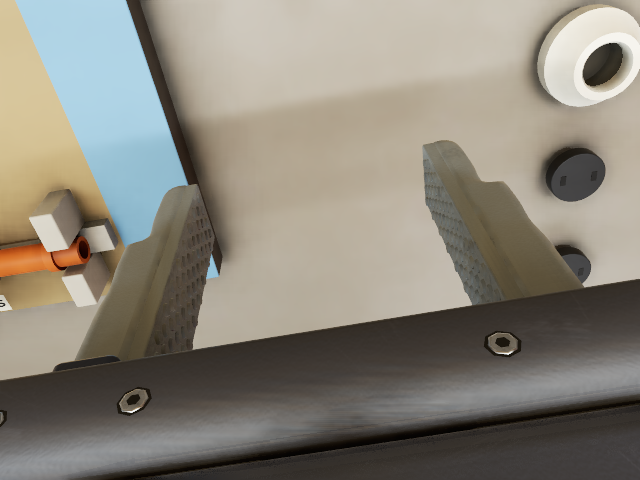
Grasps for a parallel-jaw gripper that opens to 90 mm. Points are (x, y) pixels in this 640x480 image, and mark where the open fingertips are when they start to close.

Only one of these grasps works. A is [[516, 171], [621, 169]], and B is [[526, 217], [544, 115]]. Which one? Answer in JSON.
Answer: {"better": "A", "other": "slips"}

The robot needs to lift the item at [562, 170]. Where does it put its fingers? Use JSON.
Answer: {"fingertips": [[533, 199], [607, 136]]}

